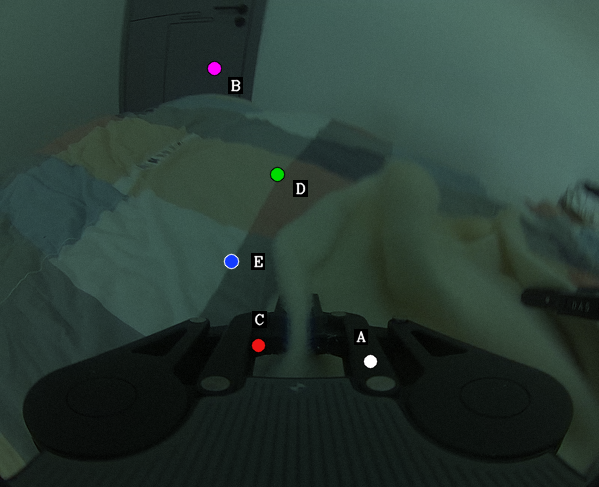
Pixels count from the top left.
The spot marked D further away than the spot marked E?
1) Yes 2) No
1
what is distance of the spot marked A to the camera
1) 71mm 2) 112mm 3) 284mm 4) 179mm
1
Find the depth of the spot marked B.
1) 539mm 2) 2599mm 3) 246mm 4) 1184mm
4
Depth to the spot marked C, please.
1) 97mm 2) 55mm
1
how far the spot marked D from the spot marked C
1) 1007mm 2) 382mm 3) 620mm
2
